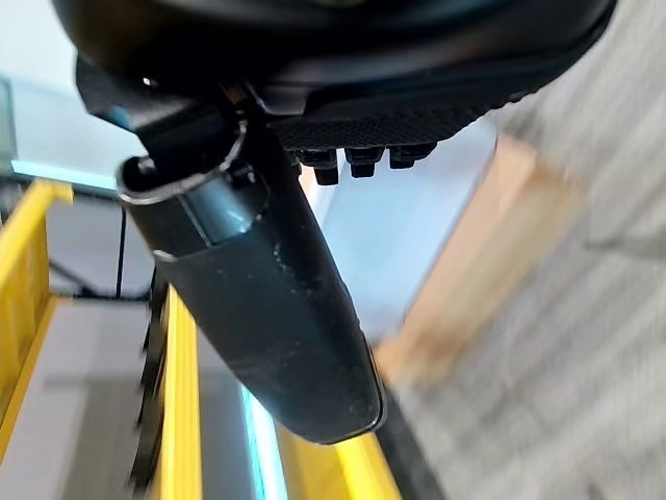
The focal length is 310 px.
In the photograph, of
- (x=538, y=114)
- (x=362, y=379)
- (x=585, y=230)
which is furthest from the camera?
(x=538, y=114)

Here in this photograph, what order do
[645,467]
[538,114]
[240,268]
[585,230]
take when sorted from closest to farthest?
1. [240,268]
2. [645,467]
3. [585,230]
4. [538,114]

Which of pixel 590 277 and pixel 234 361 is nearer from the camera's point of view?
pixel 234 361

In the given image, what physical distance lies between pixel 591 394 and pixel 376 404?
24.68 inches

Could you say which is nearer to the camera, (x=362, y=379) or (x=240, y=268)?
(x=240, y=268)

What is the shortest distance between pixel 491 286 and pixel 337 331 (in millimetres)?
558

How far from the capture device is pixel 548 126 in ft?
2.17

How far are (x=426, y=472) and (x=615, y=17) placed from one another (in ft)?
3.40

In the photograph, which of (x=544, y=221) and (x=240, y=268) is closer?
(x=240, y=268)

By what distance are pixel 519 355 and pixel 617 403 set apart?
0.529ft

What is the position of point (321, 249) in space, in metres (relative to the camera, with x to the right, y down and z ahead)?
(-0.003, -0.003, 0.072)

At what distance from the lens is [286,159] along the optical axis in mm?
64

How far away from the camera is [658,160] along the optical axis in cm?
49.5

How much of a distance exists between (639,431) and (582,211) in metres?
0.37

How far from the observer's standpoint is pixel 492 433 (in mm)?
650

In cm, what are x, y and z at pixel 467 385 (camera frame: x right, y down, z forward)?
(30.9, 28.5, 71.6)

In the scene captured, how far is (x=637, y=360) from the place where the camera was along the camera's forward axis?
1.583 ft

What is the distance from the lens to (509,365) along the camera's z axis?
2.116 ft

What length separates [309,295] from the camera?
0.07 m

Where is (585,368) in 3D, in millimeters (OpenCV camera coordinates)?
(435, 185, 539)

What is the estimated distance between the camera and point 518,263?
54.7 cm

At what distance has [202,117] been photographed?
51 millimetres

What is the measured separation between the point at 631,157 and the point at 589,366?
36.0 centimetres
